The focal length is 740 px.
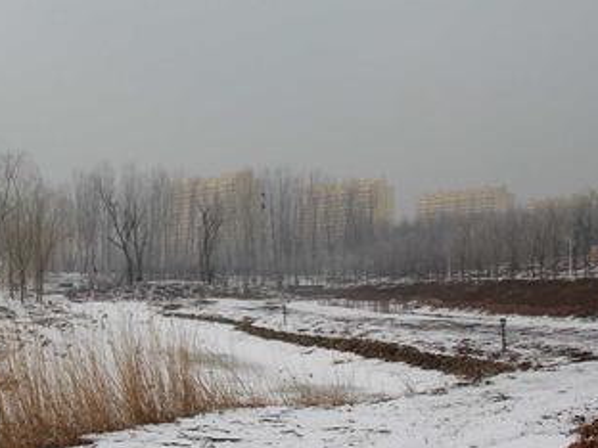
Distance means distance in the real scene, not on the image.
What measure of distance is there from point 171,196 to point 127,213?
736 inches

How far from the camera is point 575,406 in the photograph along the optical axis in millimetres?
10429

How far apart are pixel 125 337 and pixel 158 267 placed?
66736mm

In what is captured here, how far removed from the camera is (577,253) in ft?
227

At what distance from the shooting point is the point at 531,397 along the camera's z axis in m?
11.6

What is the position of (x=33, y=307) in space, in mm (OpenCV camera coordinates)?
(-11259, 3548, 29679)

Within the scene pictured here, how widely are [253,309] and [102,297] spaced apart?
40.0ft

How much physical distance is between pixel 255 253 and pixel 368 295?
1066 inches

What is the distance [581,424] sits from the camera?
8.73m

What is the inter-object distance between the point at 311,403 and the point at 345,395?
1598mm

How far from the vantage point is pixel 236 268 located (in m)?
79.2

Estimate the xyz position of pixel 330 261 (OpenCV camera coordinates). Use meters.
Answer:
(2.96, 4.11, 81.41)

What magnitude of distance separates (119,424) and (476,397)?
241 inches

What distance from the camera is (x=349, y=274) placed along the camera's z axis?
8178cm

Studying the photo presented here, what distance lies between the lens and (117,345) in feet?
25.9

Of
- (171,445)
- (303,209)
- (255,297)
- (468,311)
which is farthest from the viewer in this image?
(303,209)

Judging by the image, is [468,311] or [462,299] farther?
[462,299]

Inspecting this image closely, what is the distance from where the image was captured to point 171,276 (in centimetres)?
7369

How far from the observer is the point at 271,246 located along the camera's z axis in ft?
265

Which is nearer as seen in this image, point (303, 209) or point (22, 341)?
point (22, 341)

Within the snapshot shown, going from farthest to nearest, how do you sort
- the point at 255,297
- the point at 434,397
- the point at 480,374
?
the point at 255,297 > the point at 480,374 > the point at 434,397

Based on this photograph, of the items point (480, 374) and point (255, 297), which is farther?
point (255, 297)

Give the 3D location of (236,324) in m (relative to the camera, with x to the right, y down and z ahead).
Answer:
(-2.66, 4.20, 30.54)
